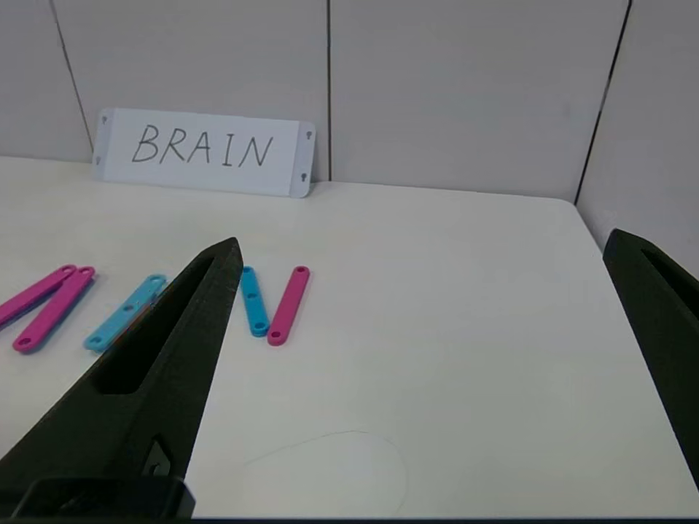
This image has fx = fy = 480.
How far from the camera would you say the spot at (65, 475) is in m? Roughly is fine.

approximately 0.07 m

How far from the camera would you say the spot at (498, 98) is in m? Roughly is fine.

approximately 0.68 m

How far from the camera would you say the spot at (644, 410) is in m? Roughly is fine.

approximately 0.37 m

